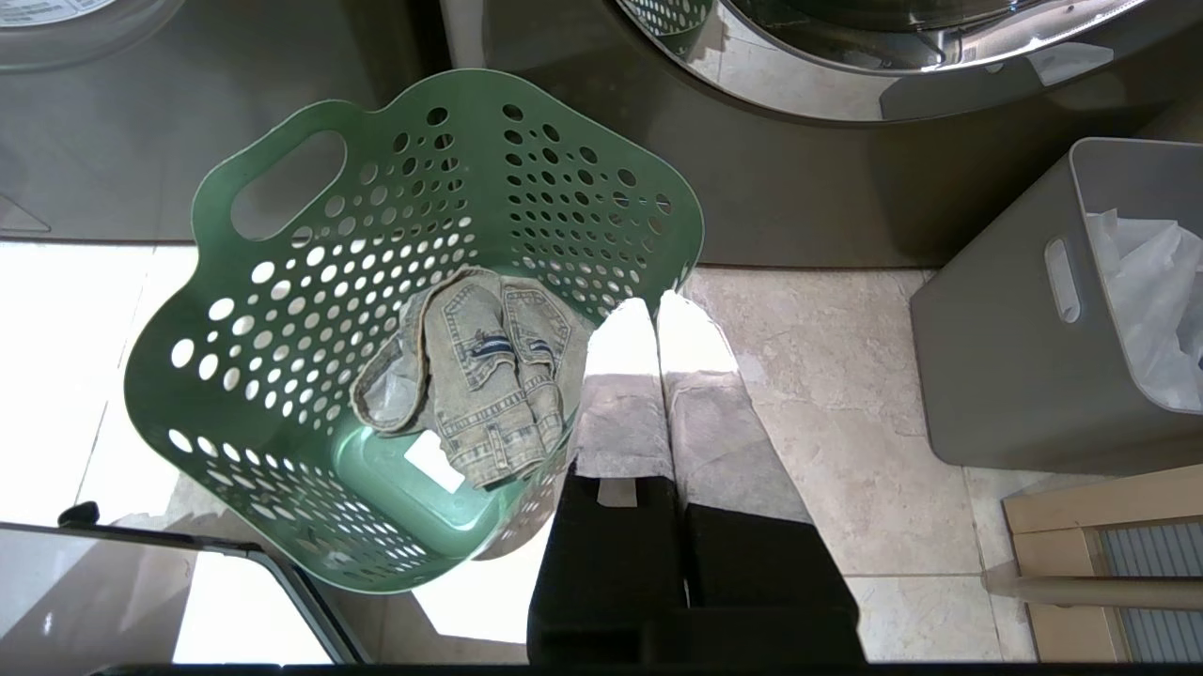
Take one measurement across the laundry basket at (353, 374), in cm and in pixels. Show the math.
Real size ≈ 38.5 cm
Edges: (257, 530), (533, 86)
Size in pixels = √((533 − 257)² + (530 − 86)²) = 523 px
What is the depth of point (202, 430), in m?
0.447
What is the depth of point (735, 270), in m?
0.790
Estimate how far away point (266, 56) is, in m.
0.491
